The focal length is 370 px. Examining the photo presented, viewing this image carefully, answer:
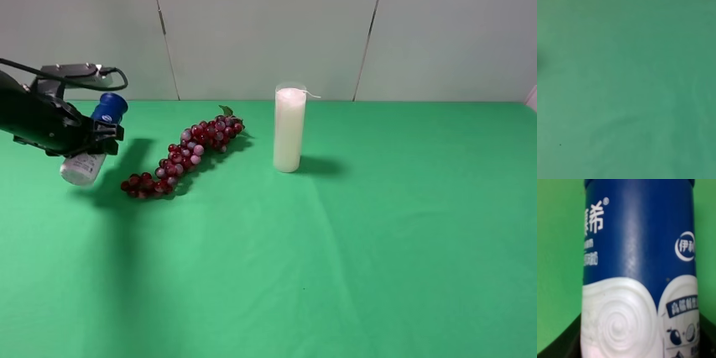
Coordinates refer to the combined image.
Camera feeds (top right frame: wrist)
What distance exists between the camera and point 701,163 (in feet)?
1.220

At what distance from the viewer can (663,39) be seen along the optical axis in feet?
1.644

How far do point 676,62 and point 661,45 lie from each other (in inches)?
1.50

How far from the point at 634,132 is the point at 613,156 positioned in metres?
0.037

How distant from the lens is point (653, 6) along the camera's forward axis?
549 millimetres

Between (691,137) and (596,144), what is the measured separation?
0.103 metres

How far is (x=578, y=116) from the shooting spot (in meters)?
0.434

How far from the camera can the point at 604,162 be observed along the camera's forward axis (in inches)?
15.31

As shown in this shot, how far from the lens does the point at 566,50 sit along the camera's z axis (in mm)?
511

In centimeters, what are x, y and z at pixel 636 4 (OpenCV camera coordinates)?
(1.5, -12.6, 55.7)

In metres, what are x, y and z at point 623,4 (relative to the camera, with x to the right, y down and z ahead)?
(-0.004, -0.126, 0.560)

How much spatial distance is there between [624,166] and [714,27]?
9.44 inches

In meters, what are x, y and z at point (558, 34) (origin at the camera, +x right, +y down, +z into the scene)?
(-0.095, -0.077, 0.535)

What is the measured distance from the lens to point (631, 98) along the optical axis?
1.450ft

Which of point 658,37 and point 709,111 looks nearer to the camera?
point 709,111

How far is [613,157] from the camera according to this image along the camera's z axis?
39.1 centimetres

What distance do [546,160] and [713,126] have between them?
18.4cm

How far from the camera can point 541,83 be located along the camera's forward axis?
47.6 centimetres

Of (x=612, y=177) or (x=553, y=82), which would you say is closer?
(x=612, y=177)

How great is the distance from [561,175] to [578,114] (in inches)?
3.07
